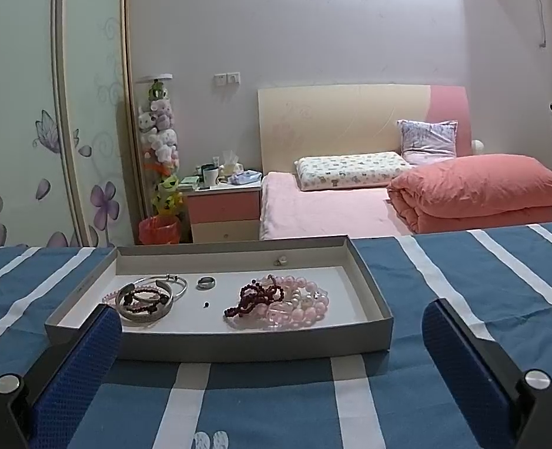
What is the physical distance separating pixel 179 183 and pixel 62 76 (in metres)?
1.088

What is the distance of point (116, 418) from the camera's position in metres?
0.235

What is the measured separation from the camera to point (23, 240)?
1.205 metres

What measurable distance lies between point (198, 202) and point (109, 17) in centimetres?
135.3

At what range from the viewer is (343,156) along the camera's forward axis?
2.281m

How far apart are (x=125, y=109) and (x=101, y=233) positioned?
2.940 feet

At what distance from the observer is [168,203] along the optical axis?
2.267 metres

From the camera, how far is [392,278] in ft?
1.413

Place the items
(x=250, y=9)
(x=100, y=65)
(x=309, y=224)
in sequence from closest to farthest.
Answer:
(x=309, y=224) < (x=100, y=65) < (x=250, y=9)

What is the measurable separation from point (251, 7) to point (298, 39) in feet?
1.276

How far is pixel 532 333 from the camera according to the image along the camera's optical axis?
282 millimetres

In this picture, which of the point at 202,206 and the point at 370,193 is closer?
the point at 370,193

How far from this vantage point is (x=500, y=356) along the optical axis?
0.072 metres

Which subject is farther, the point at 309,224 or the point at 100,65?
the point at 100,65

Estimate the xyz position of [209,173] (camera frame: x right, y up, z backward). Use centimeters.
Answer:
(-41.7, 31.5, -223.9)

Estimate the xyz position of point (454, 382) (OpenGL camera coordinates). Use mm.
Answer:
(48, -43, -83)

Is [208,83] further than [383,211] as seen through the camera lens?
Yes

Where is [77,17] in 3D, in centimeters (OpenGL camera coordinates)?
(-106.0, 107.8, -148.0)

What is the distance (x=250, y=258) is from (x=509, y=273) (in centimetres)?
35.1

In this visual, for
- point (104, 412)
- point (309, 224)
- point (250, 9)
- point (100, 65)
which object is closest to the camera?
point (104, 412)

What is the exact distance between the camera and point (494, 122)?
7.696ft

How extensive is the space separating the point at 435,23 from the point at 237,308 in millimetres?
2610

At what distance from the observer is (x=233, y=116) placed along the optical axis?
2.344m
